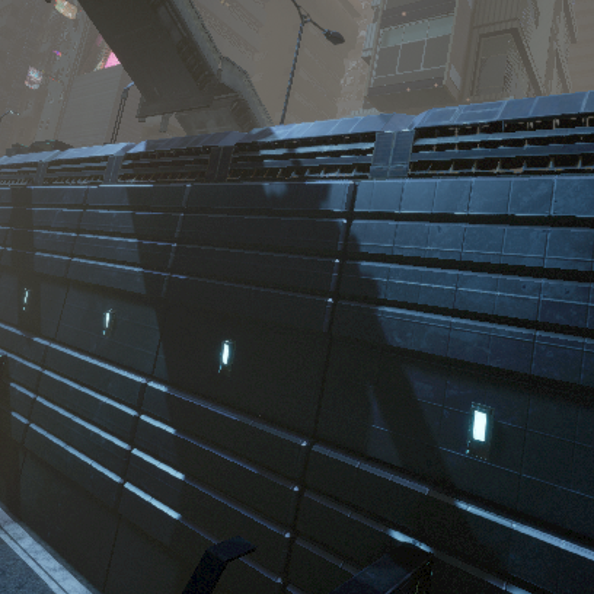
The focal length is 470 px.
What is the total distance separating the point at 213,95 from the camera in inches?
792

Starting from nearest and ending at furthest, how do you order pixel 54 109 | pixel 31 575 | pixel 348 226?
1. pixel 348 226
2. pixel 31 575
3. pixel 54 109

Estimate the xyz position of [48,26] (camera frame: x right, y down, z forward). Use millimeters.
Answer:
(-30113, -33182, 56589)

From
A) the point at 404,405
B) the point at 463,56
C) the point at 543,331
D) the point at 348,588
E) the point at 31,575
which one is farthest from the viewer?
the point at 463,56

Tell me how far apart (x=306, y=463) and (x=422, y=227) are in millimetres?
5734

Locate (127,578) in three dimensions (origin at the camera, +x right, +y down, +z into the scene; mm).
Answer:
(-4482, 7482, 13732)

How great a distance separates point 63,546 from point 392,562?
12119mm

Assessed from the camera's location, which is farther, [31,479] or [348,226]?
[31,479]

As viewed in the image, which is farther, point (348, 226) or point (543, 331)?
point (348, 226)

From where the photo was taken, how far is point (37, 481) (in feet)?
56.8

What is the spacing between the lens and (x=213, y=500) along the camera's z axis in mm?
11933

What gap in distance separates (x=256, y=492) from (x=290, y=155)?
28.1 ft

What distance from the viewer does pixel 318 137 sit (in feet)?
39.9

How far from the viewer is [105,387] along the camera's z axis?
604 inches

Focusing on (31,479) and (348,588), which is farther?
(31,479)

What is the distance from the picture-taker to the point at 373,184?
10271 mm

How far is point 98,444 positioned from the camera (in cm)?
1512

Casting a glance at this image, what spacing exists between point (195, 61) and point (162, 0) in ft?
8.21

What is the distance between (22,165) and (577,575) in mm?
26368

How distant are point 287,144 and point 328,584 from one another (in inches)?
413

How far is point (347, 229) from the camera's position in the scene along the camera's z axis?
35.2 ft

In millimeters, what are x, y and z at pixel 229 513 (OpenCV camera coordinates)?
(-1518, 4971, 11566)

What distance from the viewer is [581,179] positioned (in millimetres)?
7638
